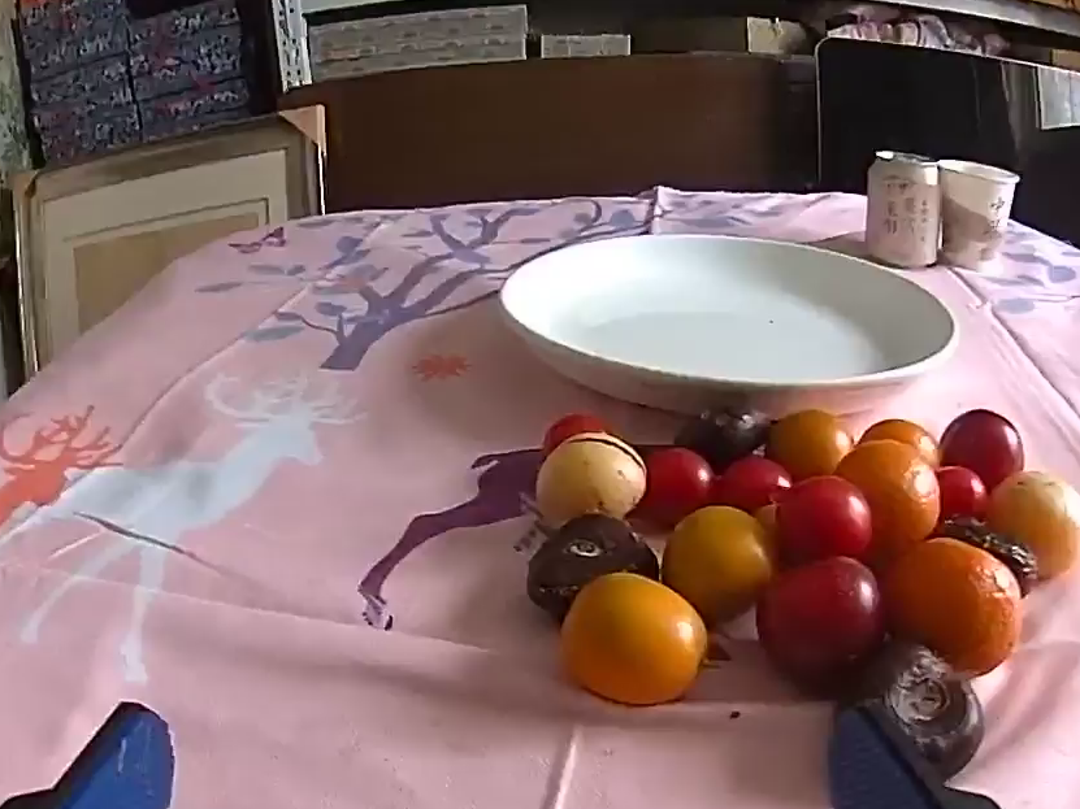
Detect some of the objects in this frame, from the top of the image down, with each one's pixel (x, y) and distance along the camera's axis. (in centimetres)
- blue patterned box: [215, 56], 131.4 cm
- blue patterned box: [107, 82], 133.4 cm
- paper cup: [976, 199], 53.6 cm
- white plate: [682, 322], 46.6 cm
- red tomato: [984, 442], 28.1 cm
- orange fruit: [809, 443], 29.2 cm
- red tomato: [680, 481], 28.9 cm
- red tomato: [750, 483], 28.5 cm
- orange fruit: [900, 487], 24.3 cm
- red tomato: [963, 491], 26.0 cm
- red tomato: [820, 517], 23.1 cm
- orange fruit: [719, 559], 23.7 cm
- orange fruit: [951, 597], 20.0 cm
- red tomato: [815, 620], 20.9 cm
- orange fruit: [628, 639], 21.2 cm

